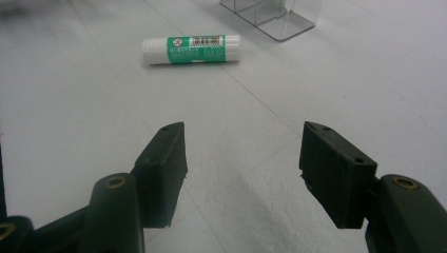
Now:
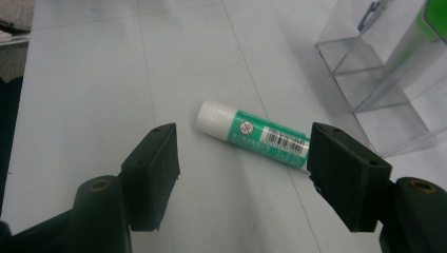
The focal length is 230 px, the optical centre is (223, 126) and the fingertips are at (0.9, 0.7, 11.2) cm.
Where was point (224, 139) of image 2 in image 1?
[168, 61]
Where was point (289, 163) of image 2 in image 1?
[217, 58]
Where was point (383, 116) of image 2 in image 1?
[276, 22]
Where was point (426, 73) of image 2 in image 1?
out of view
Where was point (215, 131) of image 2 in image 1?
[158, 57]
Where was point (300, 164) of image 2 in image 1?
[223, 53]
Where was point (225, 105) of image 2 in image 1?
[158, 37]
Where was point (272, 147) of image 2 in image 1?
[199, 47]
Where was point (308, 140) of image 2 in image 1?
[221, 35]
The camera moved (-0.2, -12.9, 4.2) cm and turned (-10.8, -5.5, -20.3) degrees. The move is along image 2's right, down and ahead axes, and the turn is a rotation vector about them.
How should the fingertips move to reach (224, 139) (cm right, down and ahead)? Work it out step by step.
Match in image 1: (168, 61)
Lens distortion: small
Corrected for the turn = (168, 61) rotated by (10.8, 5.5, 20.3) degrees = (222, 0)
Shift in y = 0 - 139 = -139 px
Pixels from centre = 0 - 126 = -126 px
Depth = (focal length * move down - pixels from centre * move ahead) / shift = (230 * (-12.9) - (-126) * 4.2) / (-139) = (-2967 - (-529.2)) / (-139) = -2437.8 / (-139) = 17.5 cm
Right of the camera = (x - centre x) * depth / focal length = (224 - 223) * 17.5 / 230 = 0.1 cm
Down from the camera = (y - centre y) * depth / focal length = (139 - 126) * 17.5 / 230 = 1.0 cm
From the fingertips = (right, down, depth) - fingertips = (0.1, 1.0, 17.5) - (0.9, 0.7, 11.2) = (-0.8, 0.3, 6.3) cm
Between the fingers? no
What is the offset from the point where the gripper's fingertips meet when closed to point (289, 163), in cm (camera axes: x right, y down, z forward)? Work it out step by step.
Match in image 1: (217, 58)
Lens distortion: small
Corrected for the turn = (217, 58) rotated by (10.8, 5.5, 20.3) degrees = (273, 14)
Shift in y = 14 - 163 = -149 px
Pixels from centre = 14 - 126 = -112 px
Depth = (focal length * move down - pixels from centre * move ahead) / shift = (230 * (-12.9) - (-112) * 4.2) / (-149) = (-2967 - (-470.4)) / (-149) = -2496.6 / (-149) = 16.8 cm
Right of the camera = (x - centre x) * depth / focal length = (289 - 223) * 16.8 / 230 = 4.8 cm
Down from the camera = (y - centre y) * depth / focal length = (163 - 126) * 16.8 / 230 = 2.7 cm
From the fingertips = (right, down, depth) - fingertips = (4.8, 2.7, 16.8) - (0.9, 0.7, 11.2) = (3.9, 2.0, 5.6) cm
Between the fingers? no
